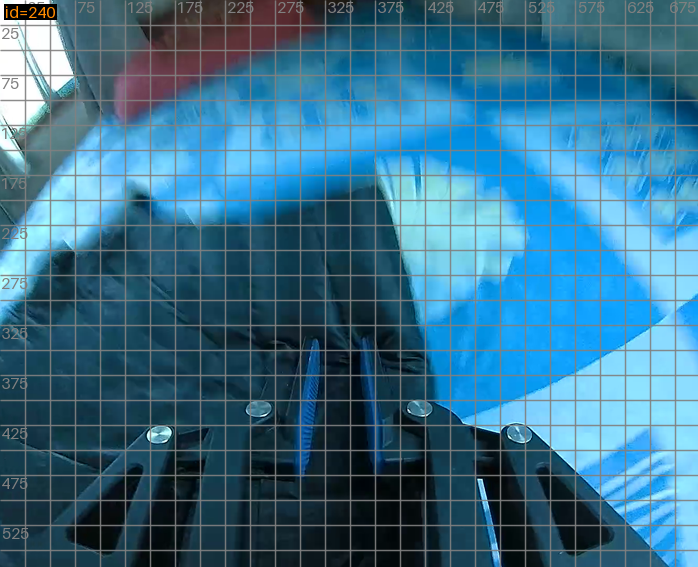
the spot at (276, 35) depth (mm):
784
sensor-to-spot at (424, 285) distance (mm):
166
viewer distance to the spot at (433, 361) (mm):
139
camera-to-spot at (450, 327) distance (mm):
147
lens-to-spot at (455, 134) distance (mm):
248
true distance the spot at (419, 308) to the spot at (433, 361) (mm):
30
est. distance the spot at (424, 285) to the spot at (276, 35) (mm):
1030
